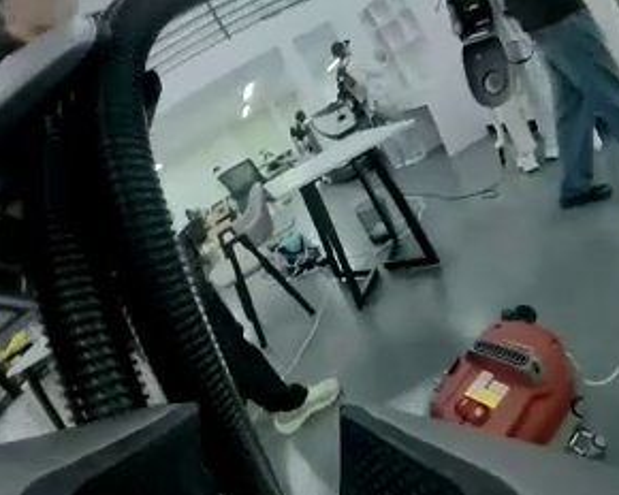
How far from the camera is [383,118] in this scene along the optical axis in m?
3.709

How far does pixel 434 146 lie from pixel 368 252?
2186 millimetres

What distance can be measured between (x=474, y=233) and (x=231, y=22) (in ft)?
17.018

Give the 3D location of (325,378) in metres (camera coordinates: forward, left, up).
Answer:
(1.341, -0.076, -0.564)

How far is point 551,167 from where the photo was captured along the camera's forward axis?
1.952 m

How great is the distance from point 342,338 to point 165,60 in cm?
526.9

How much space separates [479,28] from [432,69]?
1561mm

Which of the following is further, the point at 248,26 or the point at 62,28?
the point at 248,26

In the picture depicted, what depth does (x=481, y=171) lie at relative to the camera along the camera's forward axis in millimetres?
2497

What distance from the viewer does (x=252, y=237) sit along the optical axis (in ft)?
5.391

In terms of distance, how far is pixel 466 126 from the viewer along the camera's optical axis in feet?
10.484

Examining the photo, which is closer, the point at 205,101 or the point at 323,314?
the point at 323,314

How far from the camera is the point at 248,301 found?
5.631ft

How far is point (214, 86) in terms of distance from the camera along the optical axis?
5.184 meters

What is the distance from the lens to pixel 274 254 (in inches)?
112.64

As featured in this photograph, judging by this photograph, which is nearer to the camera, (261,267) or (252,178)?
(261,267)

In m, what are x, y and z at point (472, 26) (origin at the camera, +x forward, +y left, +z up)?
(1.743, -1.071, 1.387)
